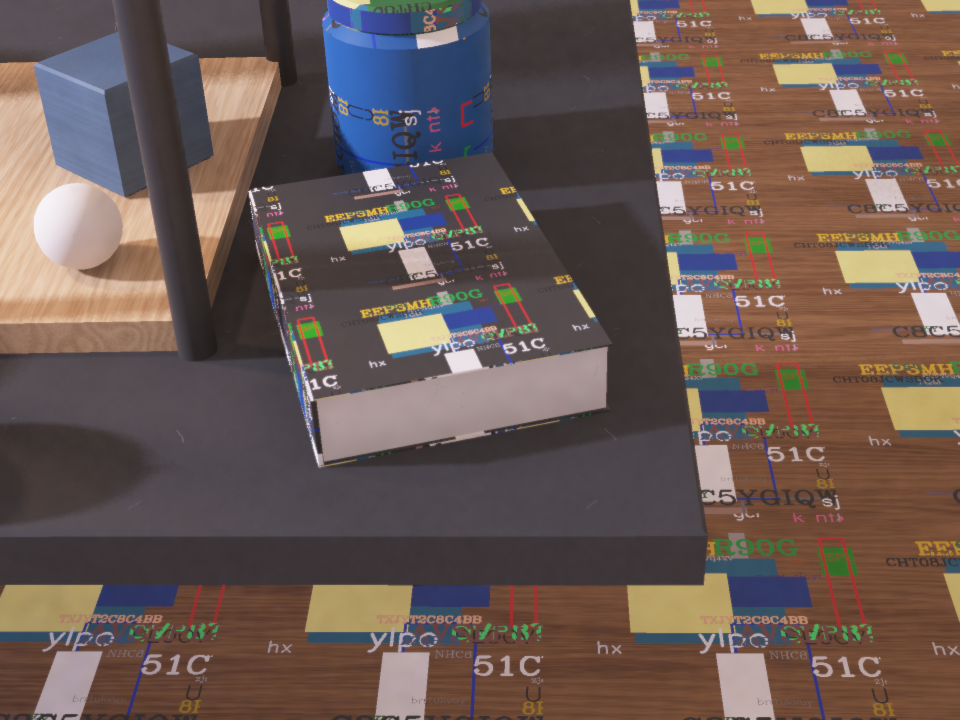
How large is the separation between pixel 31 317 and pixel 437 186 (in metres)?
0.20

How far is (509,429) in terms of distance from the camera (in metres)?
0.60

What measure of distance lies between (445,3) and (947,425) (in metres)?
1.19

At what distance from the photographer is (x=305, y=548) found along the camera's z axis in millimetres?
558

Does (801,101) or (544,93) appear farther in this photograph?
(801,101)

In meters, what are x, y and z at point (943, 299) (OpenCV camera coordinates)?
(0.637, -0.083, 1.949)

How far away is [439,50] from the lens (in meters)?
0.73

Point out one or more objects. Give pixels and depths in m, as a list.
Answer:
- block [106, 115]: 0.721 m
- ball [78, 226]: 0.663 m

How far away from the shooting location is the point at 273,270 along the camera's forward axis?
650 mm

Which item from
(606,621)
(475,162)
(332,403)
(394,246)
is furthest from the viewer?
(606,621)

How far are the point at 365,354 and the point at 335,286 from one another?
5.7cm

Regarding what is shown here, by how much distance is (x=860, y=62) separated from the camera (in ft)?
8.56

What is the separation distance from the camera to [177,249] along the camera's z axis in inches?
24.31

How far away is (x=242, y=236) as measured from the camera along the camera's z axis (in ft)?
2.44

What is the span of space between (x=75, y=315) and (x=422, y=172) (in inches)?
7.35

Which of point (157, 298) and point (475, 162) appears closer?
point (157, 298)

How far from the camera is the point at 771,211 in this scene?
2.17m

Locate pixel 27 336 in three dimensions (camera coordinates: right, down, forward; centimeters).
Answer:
(-20.9, -1.1, 65.6)
